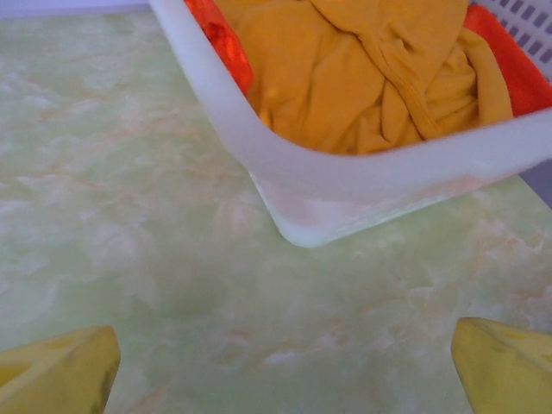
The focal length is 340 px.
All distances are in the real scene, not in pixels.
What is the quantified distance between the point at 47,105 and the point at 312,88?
20.0cm

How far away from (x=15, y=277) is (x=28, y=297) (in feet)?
0.047

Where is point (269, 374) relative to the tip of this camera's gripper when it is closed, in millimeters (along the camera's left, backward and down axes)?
(6, -59, 40)

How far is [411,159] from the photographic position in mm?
98

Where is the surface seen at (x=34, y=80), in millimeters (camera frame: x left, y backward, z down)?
(194, -264, -101)

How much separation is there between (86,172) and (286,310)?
0.504 feet

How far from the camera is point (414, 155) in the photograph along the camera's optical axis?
98 millimetres

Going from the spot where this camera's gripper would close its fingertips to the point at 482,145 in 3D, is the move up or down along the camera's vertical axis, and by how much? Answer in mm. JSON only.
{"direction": "up", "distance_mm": 56}

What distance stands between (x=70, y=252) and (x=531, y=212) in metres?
0.289

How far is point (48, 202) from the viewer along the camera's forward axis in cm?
19.8

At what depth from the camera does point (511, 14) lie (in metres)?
0.237

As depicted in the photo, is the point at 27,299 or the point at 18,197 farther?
the point at 18,197

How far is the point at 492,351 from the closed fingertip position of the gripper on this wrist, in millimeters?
51

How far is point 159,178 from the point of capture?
21.6cm

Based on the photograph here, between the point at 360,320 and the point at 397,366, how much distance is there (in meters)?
0.026

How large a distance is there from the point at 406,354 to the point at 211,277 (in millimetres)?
105

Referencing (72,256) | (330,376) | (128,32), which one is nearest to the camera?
(330,376)

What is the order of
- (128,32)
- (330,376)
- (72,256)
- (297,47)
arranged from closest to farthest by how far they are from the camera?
(330,376), (72,256), (297,47), (128,32)

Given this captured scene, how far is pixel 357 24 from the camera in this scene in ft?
0.720

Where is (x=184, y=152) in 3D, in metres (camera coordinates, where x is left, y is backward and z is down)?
(0.065, -0.231, -0.038)

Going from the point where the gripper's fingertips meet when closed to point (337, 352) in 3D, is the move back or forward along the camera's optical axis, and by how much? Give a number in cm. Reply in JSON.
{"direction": "forward", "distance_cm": 6.8}

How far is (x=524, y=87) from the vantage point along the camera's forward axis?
22.5 cm

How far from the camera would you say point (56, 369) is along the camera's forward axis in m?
0.070

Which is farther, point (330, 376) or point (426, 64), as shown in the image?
point (426, 64)

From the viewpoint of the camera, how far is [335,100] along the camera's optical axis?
7.49 inches

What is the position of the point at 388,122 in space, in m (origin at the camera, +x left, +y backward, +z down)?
(-0.062, -0.187, -0.047)

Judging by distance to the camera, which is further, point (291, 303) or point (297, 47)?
point (297, 47)
